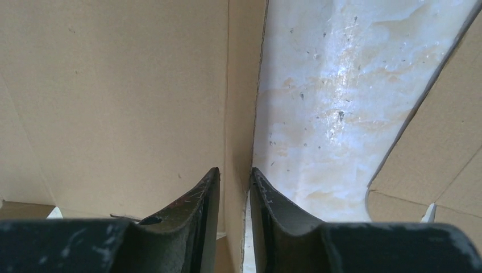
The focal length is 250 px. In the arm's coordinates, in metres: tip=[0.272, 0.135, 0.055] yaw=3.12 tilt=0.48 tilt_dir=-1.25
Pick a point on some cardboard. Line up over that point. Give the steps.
Cardboard: at (431, 170)
Spot straight below the gripper: (243, 145)
Error right in the image: about 0.133 m
Error up in the image: about -0.010 m
Image right, in the arm's axes = (cos(yaw), sin(yaw)) = (cos(3.12), sin(3.12)) = (-1.000, 0.022)
Image up, in the arm's axes = (-sin(yaw), cos(yaw)) = (-0.022, -1.000)
Move = error right * image right + error up * image up = 0.133 * (-1.000, 0.022) + (-0.010) * (-0.022, -1.000) = (-0.133, 0.013) m
Target = tip + move = (0.272, 0.135) + (-0.133, 0.013) = (0.139, 0.148) m
Length of the move = sqrt((-0.133)^2 + 0.013^2) = 0.134 m
Lined up before the move (within 0.02 m)? 0.134 >= 0.02, so no
